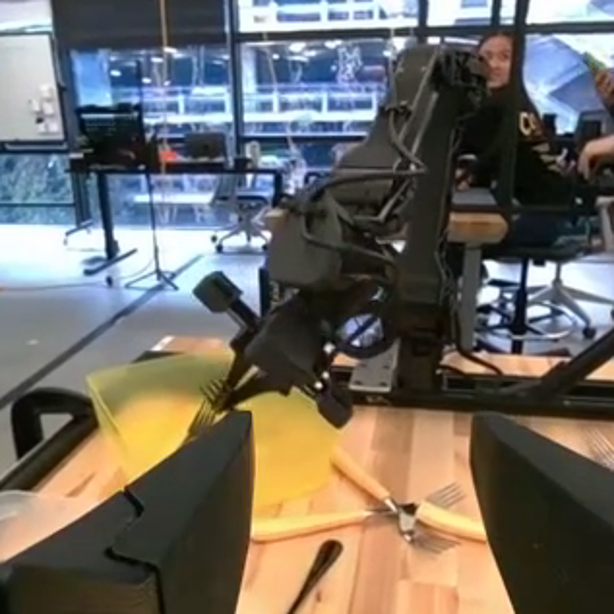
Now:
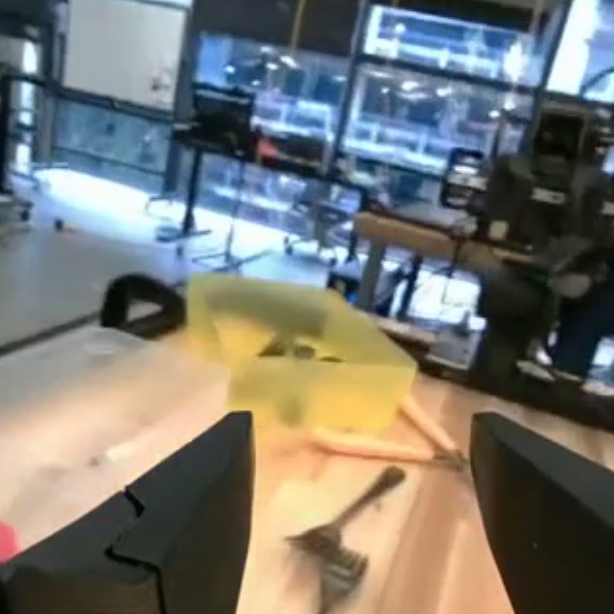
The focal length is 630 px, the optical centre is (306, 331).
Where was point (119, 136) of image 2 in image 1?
[18, 176]
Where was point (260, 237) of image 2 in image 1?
[187, 242]
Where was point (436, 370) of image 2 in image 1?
[361, 398]
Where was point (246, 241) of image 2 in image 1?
[175, 250]
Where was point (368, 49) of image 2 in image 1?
[245, 23]
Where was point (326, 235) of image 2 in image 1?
[251, 223]
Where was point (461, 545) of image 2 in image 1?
out of view
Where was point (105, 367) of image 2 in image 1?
[13, 529]
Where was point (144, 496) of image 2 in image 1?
on the gripper
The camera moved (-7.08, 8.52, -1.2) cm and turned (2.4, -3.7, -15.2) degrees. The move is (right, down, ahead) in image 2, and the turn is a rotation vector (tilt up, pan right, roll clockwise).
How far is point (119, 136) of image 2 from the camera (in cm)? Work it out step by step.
In image 1: (18, 176)
Lens distortion: small
Without the rotation = (18, 176) rotated by (-2.4, 3.7, 15.2) degrees = (113, 145)
Disparity in y = 145 - 136 = 9 px, too small to triangulate
Depth: about 505.5 cm
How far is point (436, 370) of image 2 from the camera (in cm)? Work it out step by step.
In image 1: (361, 398)
Lens distortion: small
Without the rotation = (361, 398) rotated by (-2.4, 3.7, 15.2) degrees = (379, 443)
Disparity in y = 443 - 370 = 73 px
Pixels from centre = 443 - 331 = 112 px
Depth = (focal length * move down - pixels from centre * move ahead) / disparity = (630 * 8.52 - 112 * (-1.2)) / 73 = (5367.6 - (-134.4)) / 73 = 5502 / 73 = 75.4 cm
